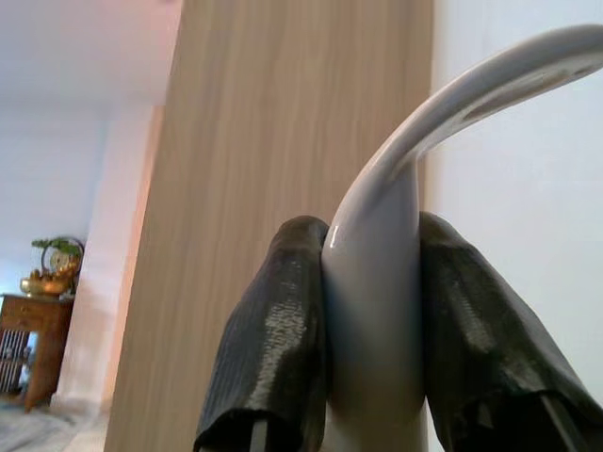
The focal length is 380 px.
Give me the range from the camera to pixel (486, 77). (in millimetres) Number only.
61
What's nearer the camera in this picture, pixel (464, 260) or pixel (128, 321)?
pixel (464, 260)
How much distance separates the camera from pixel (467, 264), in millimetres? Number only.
63
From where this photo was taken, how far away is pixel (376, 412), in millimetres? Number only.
70
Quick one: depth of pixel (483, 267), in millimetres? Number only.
62
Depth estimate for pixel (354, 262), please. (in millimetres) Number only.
68
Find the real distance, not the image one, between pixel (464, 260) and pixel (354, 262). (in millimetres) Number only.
18
